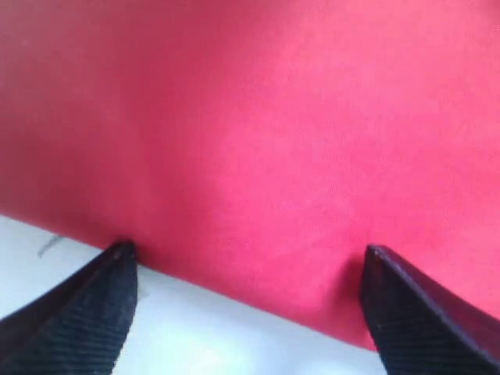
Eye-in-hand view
> Q: in the end effector's frame, how should the end effector translate to align with the red cloth at pixel x=254, y=138 (centimeters)? Answer in JSON. Use signs: + is right and down.
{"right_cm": 0.0, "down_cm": -4.0}
> How far ahead of your fingertips is the red cloth at pixel x=254, y=138, counting only the way the gripper faces (centimeters)? Answer in JSON.
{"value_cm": 1.0}
